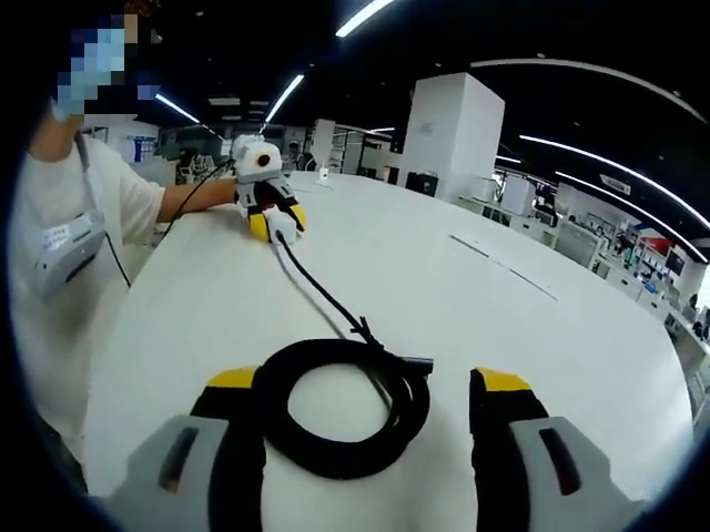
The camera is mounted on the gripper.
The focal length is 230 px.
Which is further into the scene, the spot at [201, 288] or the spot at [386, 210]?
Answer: The spot at [386, 210].
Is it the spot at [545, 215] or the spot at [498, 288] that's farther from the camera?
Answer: The spot at [545, 215].
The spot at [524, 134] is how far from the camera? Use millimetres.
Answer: Roughly 3595 millimeters.
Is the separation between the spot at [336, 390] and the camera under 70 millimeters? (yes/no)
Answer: No.
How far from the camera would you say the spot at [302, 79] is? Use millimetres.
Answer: Roughly 3373 millimeters.
